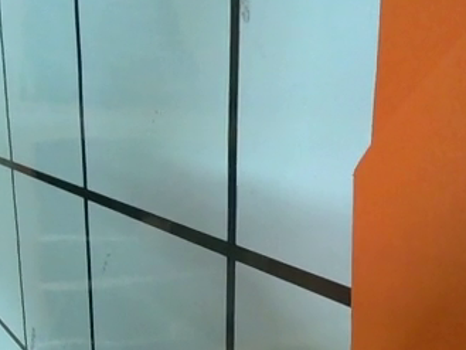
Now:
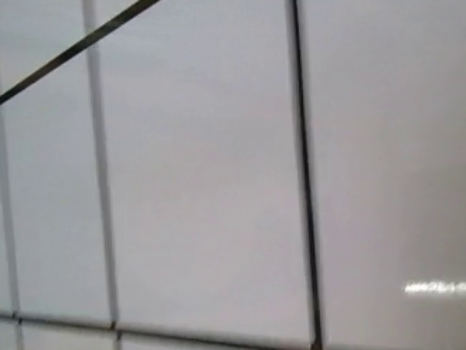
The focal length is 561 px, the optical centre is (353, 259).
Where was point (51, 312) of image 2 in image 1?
out of view
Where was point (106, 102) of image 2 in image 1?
out of view
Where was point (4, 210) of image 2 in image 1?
out of view
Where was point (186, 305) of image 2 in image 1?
out of view
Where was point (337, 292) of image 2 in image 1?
out of view
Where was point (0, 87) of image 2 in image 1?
out of view
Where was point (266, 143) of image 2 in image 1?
out of view
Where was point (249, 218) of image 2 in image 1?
out of view
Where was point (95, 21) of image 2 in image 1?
out of view
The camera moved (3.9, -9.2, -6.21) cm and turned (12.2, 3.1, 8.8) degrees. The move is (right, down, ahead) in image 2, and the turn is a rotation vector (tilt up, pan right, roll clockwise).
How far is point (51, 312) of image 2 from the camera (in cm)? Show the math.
Same point in image 1: out of view, so can't triangulate
Depth ~ 23.0 cm
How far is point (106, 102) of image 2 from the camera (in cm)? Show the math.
Same point in image 1: out of view, so can't triangulate
Depth ~ 18.4 cm
